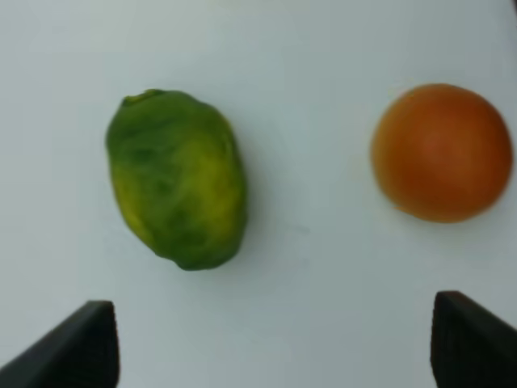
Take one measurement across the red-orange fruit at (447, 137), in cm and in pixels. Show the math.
True size: about 6.4 cm
Edge pixels: (421, 218), (464, 89)
Apparent size = sqrt((464 - 421)^2 + (218 - 89)^2) = 136 px
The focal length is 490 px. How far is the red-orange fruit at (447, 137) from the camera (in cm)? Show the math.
Distance = focal length * true size / apparent size = 490 * 6.4 / 136 = 23.1 cm
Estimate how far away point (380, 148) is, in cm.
24.4
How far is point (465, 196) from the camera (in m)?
0.222
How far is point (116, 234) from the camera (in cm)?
26.4
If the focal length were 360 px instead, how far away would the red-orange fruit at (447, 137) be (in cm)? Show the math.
Distance = focal length * true size / apparent size = 360 * 6.4 / 136 = 16.9 cm
